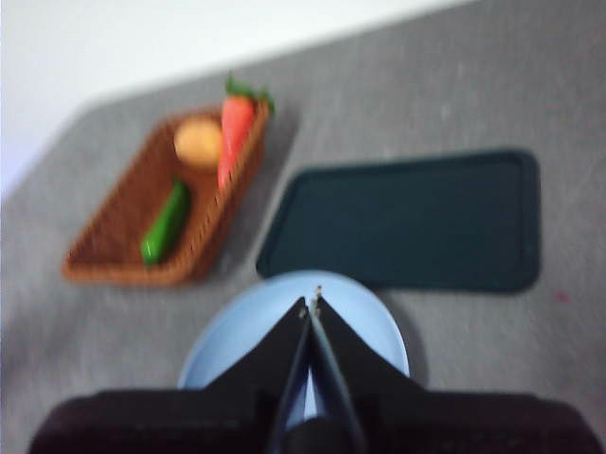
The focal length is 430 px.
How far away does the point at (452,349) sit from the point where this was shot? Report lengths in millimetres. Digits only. 334
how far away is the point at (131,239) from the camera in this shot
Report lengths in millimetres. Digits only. 575
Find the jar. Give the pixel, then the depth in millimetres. Jar not found
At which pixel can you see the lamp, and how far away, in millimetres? No lamp visible
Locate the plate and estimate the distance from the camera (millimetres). (248,330), 415 mm
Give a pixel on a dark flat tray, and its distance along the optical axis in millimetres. (417,222), 418 mm
